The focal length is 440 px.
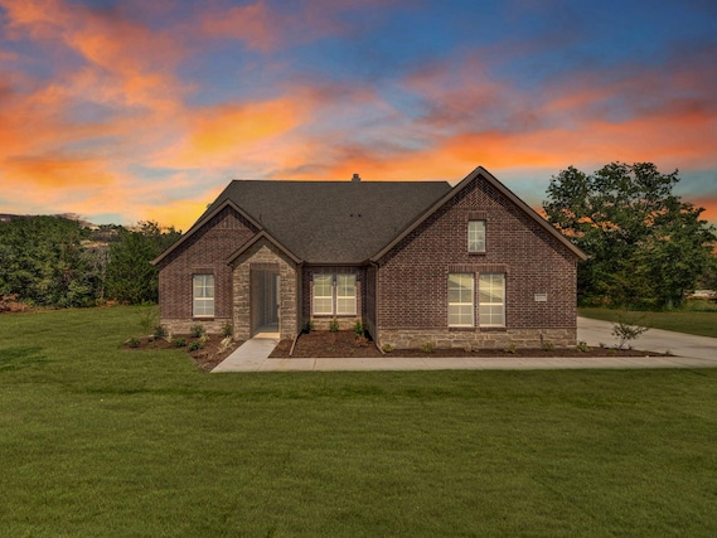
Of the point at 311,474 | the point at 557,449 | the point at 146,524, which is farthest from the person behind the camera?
the point at 557,449

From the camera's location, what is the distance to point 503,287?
1929cm

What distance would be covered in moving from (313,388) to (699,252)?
44884 mm

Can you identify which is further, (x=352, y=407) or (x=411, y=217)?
(x=411, y=217)

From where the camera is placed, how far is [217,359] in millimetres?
16505

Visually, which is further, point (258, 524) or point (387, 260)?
point (387, 260)

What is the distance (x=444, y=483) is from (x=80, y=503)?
5285 millimetres

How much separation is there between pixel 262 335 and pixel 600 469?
16.8 meters

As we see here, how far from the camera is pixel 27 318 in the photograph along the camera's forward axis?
3144 centimetres

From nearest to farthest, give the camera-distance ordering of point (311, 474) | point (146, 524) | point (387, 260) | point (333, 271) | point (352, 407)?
point (146, 524)
point (311, 474)
point (352, 407)
point (387, 260)
point (333, 271)

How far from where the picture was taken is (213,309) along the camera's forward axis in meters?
23.0

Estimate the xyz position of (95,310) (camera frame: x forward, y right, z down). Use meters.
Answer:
(37.84, -23.12, 3.65)

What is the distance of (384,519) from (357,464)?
1.71 metres

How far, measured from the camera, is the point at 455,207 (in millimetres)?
19116

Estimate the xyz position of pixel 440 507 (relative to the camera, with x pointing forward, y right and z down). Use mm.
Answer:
(6151, 1126, 3292)

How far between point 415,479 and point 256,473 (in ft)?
8.32

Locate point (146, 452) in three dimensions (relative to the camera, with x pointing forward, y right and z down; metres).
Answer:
(7.76, -3.80, 3.30)

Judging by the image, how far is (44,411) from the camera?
395 inches

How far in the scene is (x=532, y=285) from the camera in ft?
63.0

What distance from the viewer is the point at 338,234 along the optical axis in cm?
2511

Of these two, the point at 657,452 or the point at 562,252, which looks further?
the point at 562,252

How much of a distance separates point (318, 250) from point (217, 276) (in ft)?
18.1

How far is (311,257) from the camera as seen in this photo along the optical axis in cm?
2350
